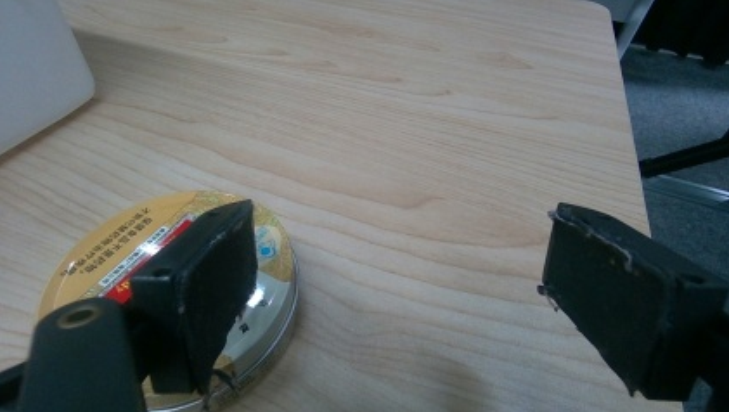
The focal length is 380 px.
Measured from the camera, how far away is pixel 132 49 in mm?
256

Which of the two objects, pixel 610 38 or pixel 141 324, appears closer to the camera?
pixel 141 324

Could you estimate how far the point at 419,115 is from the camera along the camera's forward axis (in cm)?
21.9

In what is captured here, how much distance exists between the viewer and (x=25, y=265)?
0.136 metres

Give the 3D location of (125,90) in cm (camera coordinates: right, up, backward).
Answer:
(-14.1, 6.8, -21.9)

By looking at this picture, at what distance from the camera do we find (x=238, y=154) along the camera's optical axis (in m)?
0.186

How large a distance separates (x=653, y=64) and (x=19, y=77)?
1.934 m

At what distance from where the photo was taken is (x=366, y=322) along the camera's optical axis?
0.129 metres

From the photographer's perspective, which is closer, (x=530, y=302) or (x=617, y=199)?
(x=530, y=302)

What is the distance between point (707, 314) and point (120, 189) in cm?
19.5

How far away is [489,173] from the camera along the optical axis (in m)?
0.187

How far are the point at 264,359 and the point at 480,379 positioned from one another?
0.220 feet

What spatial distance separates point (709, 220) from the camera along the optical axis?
93.5 cm

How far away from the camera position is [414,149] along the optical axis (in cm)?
19.7

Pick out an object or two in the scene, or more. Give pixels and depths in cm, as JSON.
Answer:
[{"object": "bin", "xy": [30, 77], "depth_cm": 16.8}, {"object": "tin", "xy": [127, 250], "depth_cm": 11.5}]

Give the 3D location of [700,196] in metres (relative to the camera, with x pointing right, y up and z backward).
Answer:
(0.869, 0.025, -0.971)

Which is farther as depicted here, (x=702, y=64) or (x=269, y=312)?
(x=702, y=64)

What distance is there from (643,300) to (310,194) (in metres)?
0.129
